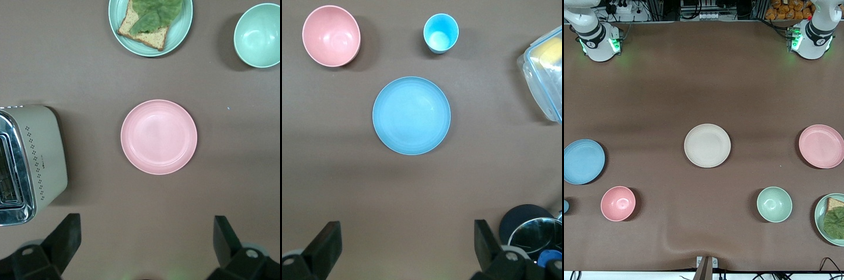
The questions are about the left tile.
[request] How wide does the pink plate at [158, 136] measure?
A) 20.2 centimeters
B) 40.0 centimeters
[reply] A
